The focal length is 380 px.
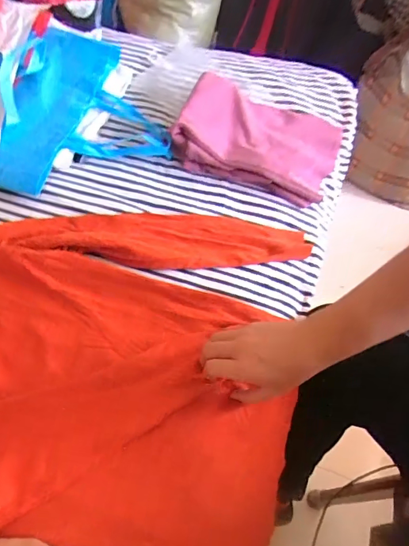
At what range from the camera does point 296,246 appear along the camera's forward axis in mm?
675

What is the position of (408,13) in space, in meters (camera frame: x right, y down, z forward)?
(0.543, -0.687, 1.435)

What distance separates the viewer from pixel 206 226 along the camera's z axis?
654 mm

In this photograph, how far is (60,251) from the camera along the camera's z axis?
1.827ft

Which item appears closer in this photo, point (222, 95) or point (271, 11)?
point (222, 95)

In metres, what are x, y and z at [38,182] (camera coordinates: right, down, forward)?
(-0.288, -0.146, 0.664)

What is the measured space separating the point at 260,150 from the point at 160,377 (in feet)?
1.48

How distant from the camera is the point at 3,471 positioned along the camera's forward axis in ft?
1.18

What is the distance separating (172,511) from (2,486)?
199mm

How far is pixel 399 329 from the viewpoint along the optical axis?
0.43 metres

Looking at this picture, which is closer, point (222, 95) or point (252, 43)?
point (222, 95)

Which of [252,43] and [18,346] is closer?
[18,346]

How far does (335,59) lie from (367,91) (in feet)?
0.47

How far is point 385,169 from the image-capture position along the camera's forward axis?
151.5cm

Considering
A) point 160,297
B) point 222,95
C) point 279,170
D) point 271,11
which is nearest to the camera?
point 160,297

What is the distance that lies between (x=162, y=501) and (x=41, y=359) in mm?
241

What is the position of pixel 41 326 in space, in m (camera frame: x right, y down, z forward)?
(-0.230, 0.075, 0.498)

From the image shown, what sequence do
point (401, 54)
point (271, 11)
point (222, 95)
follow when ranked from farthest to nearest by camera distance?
point (271, 11) > point (401, 54) > point (222, 95)

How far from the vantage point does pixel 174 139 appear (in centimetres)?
72.7

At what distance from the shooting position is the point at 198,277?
0.61 meters

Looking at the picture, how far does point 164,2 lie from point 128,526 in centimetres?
163.2

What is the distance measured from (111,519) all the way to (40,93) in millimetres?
730

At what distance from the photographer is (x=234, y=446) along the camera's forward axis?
0.45 metres
